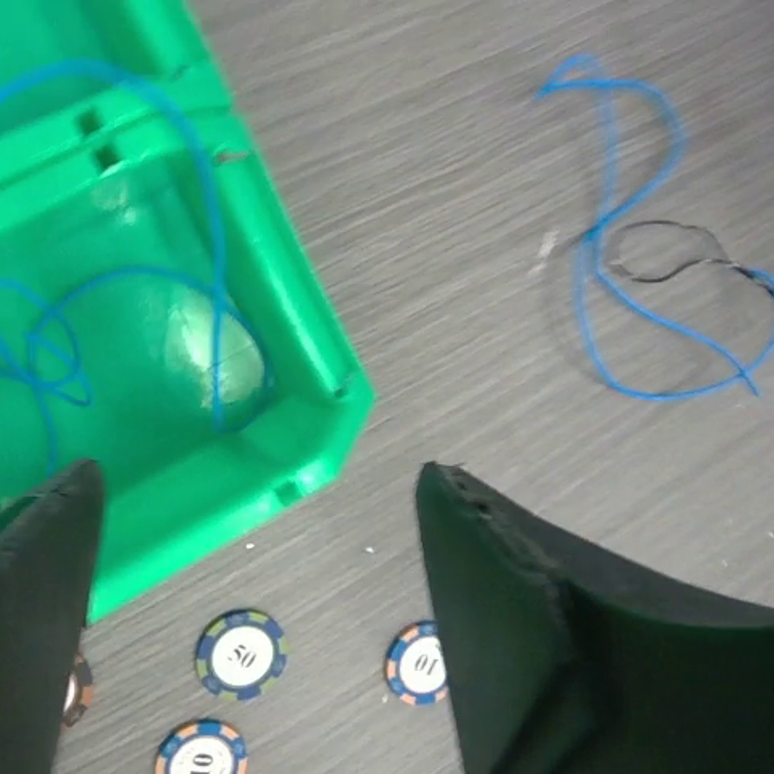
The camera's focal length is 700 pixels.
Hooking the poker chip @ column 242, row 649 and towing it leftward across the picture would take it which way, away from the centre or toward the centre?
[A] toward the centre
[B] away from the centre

[B]

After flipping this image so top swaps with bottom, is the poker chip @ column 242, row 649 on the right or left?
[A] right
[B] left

[B]

